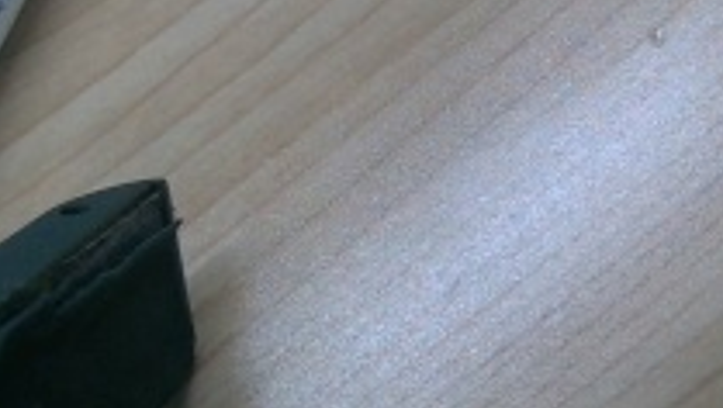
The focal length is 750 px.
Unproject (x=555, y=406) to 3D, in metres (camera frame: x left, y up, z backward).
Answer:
(-0.024, -0.026, -0.091)

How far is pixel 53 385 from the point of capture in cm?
6.7

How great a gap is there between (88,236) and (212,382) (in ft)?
0.109

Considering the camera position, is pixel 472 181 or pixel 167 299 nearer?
pixel 167 299

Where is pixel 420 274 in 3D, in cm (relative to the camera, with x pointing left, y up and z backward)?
(-0.8, -1.0, -10.1)

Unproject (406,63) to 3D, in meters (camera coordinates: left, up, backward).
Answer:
(-0.007, 0.021, -0.115)

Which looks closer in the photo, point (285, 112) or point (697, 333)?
point (697, 333)

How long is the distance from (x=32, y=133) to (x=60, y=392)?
61mm

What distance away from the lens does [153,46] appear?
122mm

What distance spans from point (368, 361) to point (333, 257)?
15 mm

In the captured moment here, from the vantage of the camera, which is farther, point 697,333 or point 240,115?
point 240,115

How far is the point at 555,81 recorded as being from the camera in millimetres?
110

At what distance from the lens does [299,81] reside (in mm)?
116

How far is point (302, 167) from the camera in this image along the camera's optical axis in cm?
11.0

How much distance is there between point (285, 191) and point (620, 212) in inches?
1.85

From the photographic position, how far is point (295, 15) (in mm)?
121

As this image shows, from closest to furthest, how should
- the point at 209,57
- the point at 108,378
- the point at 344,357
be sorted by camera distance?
1. the point at 108,378
2. the point at 344,357
3. the point at 209,57

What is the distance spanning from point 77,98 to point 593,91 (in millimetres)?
76

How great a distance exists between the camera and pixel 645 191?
10.1 cm

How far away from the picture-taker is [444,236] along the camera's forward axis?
10.3cm

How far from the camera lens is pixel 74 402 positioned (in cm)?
7.0

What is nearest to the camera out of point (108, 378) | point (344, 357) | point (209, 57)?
point (108, 378)
